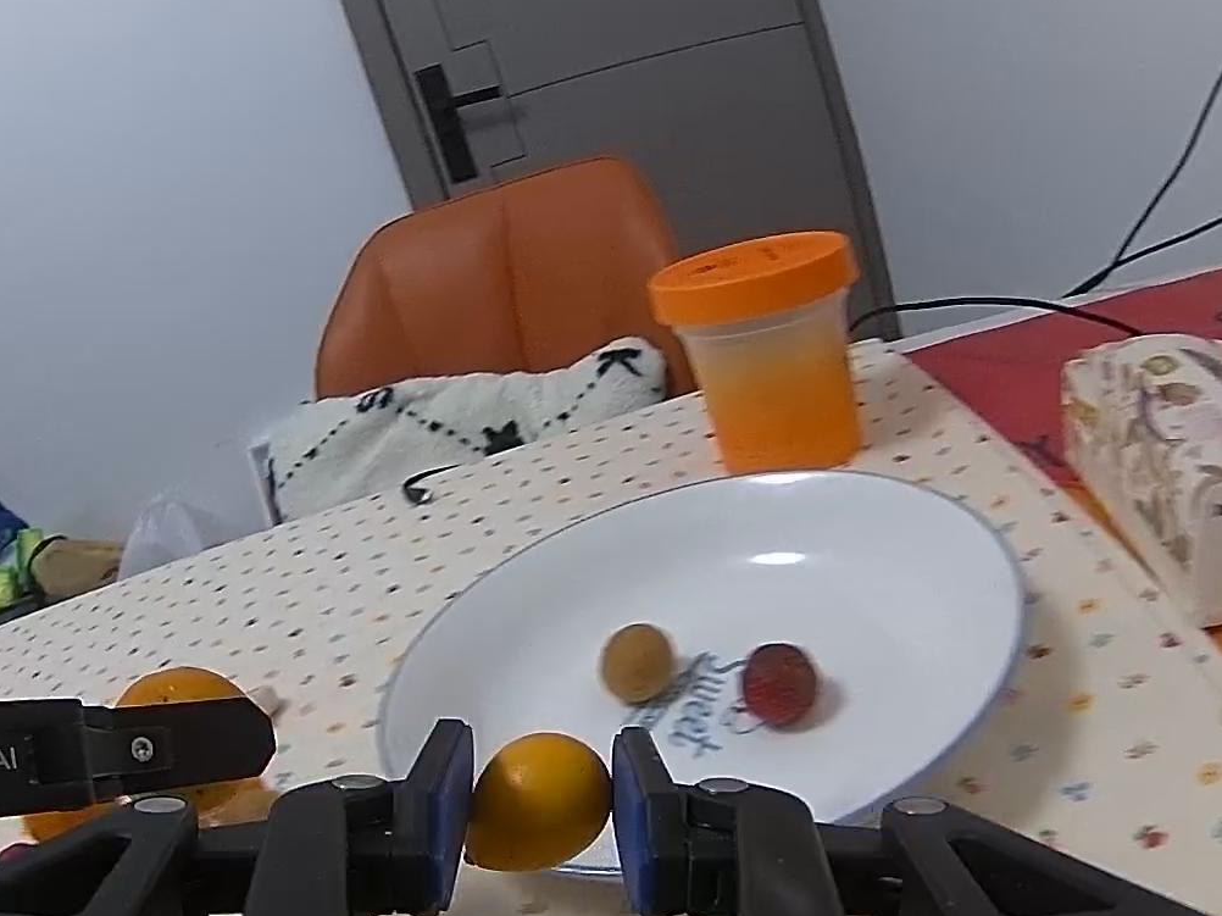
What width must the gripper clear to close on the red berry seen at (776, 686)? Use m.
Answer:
About 0.02 meters
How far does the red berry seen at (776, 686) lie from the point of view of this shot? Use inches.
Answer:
About 10 inches
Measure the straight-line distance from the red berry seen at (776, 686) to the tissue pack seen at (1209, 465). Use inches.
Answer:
About 6 inches
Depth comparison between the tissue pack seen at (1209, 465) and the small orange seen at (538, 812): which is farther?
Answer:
The tissue pack
